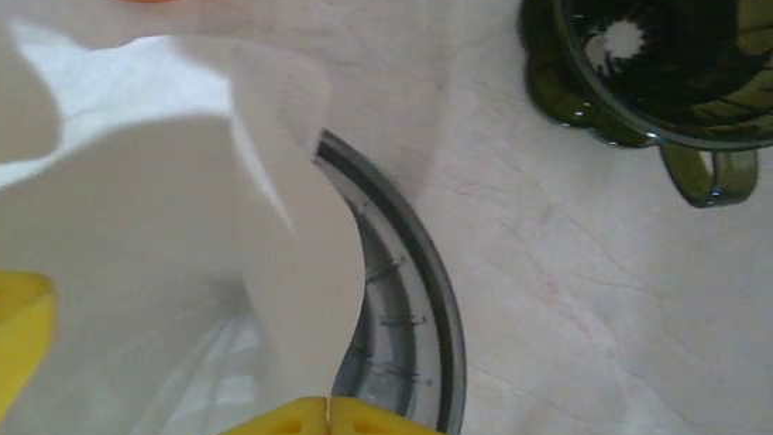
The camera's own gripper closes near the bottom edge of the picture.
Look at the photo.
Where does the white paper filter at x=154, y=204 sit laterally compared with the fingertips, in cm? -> left by 4.7 cm
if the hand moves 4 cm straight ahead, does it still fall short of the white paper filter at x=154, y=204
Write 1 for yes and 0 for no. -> 1
